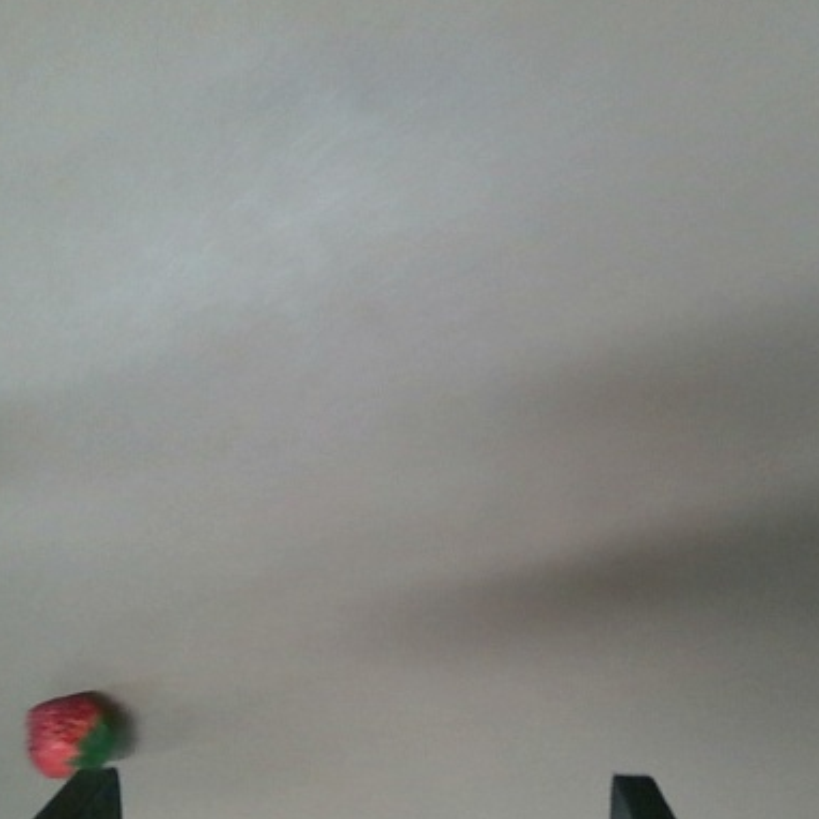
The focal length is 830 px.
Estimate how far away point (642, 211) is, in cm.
26.8
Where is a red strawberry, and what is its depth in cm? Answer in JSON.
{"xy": [71, 730], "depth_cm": 32.9}
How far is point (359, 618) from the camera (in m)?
0.317
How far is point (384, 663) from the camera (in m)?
0.320
